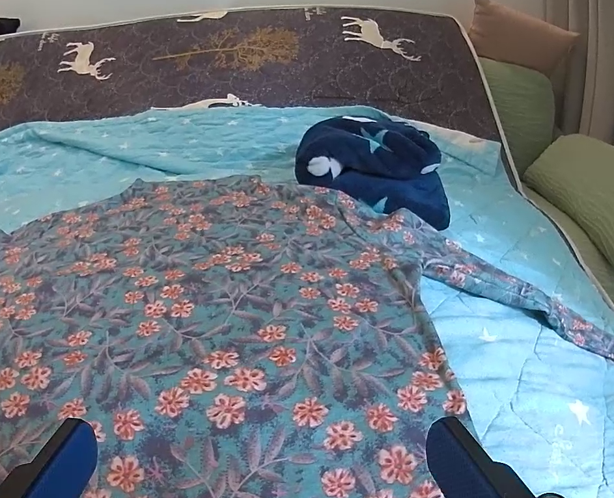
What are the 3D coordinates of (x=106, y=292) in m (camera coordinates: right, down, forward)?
(-0.164, 0.033, 0.301)

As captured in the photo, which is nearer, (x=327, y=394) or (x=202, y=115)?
(x=327, y=394)

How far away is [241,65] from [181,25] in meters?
0.332

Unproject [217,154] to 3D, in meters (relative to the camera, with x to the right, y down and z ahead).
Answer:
(-0.195, -0.215, 0.869)

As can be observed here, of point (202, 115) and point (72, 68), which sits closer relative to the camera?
point (202, 115)

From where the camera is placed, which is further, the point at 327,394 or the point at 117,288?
the point at 117,288

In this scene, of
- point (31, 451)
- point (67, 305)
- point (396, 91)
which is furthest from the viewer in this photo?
point (396, 91)

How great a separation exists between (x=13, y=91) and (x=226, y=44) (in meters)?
0.762

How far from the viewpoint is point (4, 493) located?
54 millimetres

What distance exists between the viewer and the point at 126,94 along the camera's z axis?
1066 millimetres

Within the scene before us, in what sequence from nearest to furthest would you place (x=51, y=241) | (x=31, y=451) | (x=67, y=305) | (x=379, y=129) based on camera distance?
(x=31, y=451) < (x=67, y=305) < (x=51, y=241) < (x=379, y=129)

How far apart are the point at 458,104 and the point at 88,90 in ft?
3.679

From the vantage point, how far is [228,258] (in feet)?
1.193

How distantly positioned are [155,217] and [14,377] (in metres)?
0.275

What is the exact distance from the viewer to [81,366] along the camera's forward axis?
0.722ft

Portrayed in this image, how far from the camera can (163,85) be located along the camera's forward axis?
3.531 ft

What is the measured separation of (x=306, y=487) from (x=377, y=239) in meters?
0.286

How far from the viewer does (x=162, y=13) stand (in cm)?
122.5

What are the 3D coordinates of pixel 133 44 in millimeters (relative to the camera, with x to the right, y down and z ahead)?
(-554, -719, 1149)

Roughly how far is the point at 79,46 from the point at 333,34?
2.865 ft

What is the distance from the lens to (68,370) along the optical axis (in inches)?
8.44

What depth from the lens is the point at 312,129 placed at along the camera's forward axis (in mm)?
552

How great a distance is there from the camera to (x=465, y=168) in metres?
0.953
